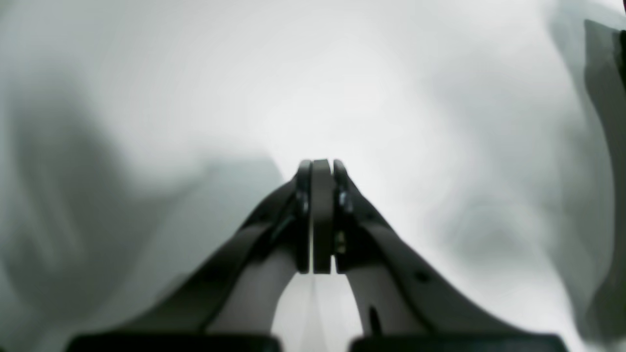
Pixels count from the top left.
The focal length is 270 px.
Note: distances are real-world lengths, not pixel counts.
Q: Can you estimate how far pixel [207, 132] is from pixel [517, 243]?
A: ~7.4in
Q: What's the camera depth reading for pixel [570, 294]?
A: ~5.3in
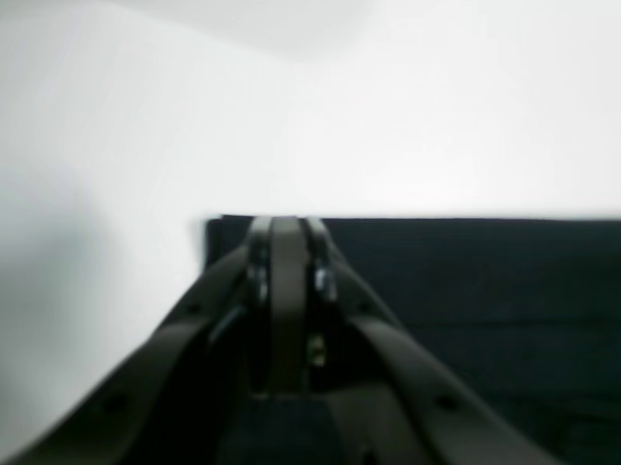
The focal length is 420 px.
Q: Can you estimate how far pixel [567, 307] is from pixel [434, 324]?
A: ~2.7in
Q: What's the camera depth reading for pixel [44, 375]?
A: ~9.0in
